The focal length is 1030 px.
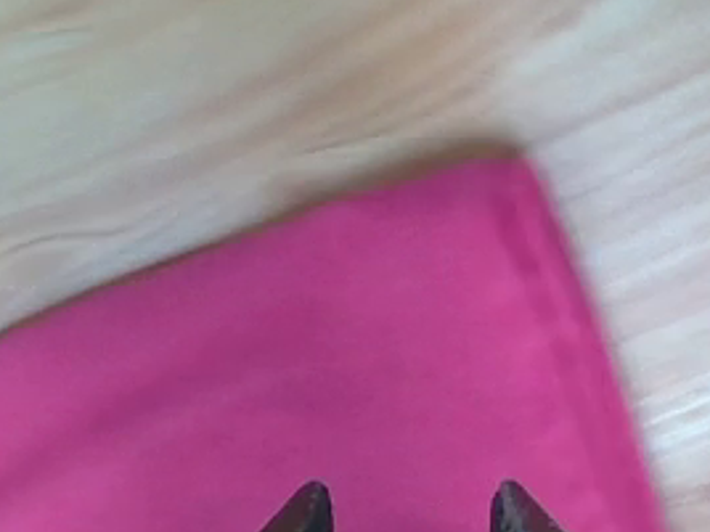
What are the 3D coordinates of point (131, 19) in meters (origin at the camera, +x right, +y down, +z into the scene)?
(-0.049, -0.054, 0.236)

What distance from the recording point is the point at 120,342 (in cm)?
25.5

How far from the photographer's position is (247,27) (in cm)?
23.3

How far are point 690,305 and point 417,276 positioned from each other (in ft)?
0.21

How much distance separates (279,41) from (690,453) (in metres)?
0.14

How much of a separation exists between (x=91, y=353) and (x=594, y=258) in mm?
124

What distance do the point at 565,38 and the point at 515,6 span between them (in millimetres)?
13

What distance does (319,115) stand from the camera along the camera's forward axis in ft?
0.78

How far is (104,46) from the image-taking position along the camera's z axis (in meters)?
0.24

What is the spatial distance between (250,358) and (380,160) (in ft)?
0.19

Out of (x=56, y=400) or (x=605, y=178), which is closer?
(x=605, y=178)

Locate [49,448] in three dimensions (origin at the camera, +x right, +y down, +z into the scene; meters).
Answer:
(-0.078, 0.047, 0.264)

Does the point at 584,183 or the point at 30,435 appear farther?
the point at 30,435

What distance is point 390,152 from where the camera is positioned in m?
0.24

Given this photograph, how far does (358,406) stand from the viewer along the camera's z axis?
25.3cm

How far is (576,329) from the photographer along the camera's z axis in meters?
0.24

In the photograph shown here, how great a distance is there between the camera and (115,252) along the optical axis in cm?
25.0

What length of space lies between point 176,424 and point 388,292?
0.211 feet

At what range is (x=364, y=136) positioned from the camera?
237 mm

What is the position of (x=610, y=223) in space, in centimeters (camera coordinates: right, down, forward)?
(5.9, -1.0, 23.7)

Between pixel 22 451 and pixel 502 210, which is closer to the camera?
pixel 502 210
